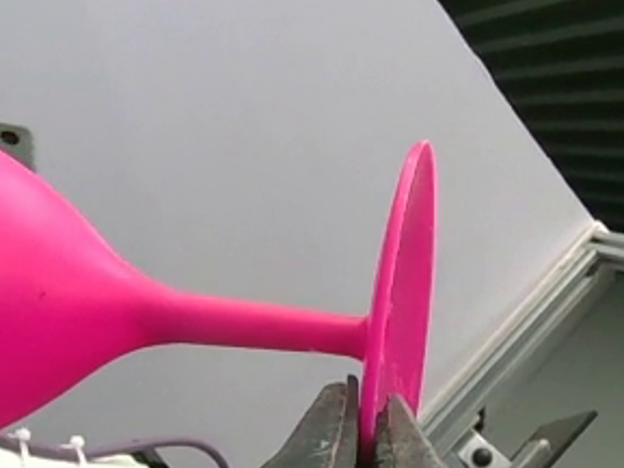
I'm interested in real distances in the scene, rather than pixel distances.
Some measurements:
point-to-point distance point (614,451)–point (508,234) = 290.1 cm
viewer distance to point (508,234) = 96.7 cm
farther object (point (586,462) | point (7,104)) = Point (586,462)
measured depth of point (482,201) = 94.6 cm
distance camera to point (111,397) = 84.5 cm
point (614,451)/point (55,98) farther from lens = Point (614,451)
line length point (55,98) to point (7,104) = 4.1 cm
